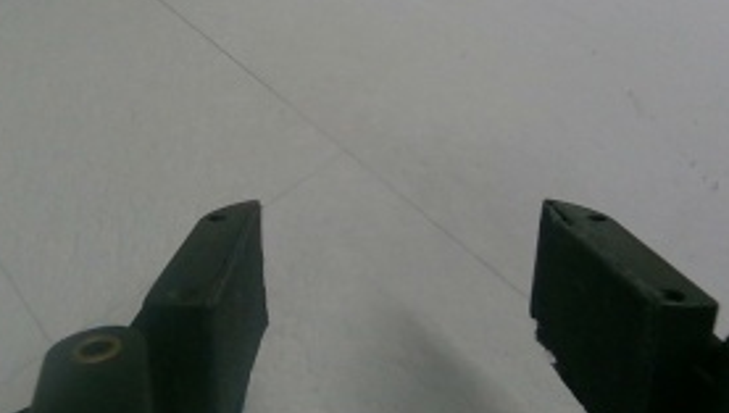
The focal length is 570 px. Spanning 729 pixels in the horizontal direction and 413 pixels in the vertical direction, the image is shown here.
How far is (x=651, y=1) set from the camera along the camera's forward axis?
226mm

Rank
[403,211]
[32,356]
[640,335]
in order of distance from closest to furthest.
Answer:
[640,335] → [32,356] → [403,211]

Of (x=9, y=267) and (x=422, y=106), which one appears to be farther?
(x=422, y=106)

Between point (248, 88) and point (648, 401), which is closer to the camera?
point (648, 401)

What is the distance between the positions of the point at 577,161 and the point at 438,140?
0.04m

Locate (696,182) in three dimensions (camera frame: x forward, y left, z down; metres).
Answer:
(0.172, -0.098, -0.007)

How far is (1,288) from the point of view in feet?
0.46

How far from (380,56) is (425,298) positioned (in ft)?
0.31

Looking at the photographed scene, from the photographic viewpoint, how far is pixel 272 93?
0.612ft

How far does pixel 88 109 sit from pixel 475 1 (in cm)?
14.5

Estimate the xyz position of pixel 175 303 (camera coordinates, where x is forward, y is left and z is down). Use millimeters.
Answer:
(68, 23, 12)

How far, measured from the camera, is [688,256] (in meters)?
0.16

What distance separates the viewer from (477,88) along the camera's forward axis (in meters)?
0.19

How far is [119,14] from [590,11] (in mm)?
177

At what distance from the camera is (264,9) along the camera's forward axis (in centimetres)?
21.3

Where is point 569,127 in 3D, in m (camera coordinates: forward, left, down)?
(0.183, -0.065, -0.025)

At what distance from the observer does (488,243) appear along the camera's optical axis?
15.5 centimetres

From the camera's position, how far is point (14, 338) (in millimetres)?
133

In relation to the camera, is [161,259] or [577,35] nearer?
[161,259]

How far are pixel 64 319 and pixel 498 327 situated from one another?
0.348 ft

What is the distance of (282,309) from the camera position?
0.462 ft

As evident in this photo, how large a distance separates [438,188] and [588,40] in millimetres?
92

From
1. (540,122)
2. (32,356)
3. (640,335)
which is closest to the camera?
(640,335)
